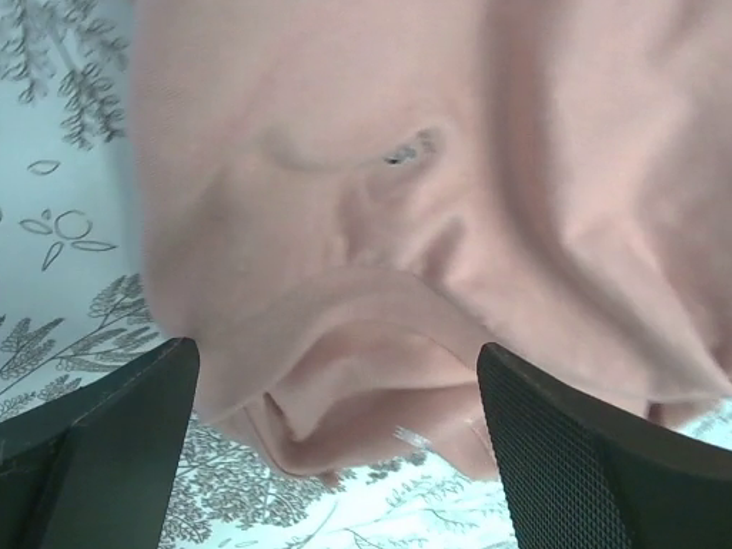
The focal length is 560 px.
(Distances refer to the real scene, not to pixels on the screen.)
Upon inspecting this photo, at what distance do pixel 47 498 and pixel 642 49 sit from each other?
0.519ft

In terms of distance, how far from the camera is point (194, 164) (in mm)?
125

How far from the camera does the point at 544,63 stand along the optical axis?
0.137 m

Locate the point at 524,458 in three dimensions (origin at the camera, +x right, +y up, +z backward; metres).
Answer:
(0.031, -0.036, -0.111)

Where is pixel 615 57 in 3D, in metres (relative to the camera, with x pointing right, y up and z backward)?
(0.061, 0.053, -0.141)

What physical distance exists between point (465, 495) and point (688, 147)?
181 millimetres

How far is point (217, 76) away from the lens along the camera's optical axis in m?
0.114

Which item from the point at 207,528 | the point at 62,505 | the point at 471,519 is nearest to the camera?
the point at 62,505

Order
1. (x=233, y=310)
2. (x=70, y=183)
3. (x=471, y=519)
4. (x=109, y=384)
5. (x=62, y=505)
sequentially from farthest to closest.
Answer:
(x=471, y=519) → (x=233, y=310) → (x=70, y=183) → (x=109, y=384) → (x=62, y=505)

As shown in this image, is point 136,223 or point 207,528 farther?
point 207,528

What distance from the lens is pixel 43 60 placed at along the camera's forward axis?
0.385 feet

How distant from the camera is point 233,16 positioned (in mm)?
108

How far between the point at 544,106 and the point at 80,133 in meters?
0.111

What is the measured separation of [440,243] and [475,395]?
0.058m

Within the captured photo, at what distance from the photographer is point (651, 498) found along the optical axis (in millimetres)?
67

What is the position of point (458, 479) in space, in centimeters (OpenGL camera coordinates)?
(4.2, -9.3, -25.3)

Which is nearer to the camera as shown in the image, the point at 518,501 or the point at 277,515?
the point at 518,501

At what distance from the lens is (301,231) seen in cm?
15.2

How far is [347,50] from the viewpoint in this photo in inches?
4.98

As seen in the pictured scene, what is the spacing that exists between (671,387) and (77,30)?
0.582 feet

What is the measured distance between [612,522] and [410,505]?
0.190 m

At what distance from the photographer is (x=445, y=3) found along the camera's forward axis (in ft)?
0.435

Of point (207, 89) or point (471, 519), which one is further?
point (471, 519)
